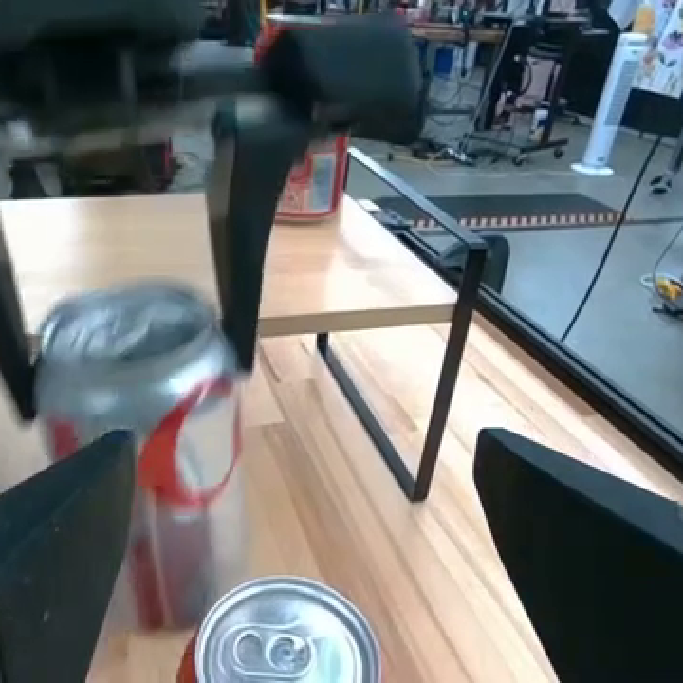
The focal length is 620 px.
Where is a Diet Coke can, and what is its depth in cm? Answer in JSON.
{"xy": [139, 370], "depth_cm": 17.6}
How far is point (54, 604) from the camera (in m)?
0.073
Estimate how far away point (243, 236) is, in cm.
19.2
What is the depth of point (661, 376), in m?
2.081
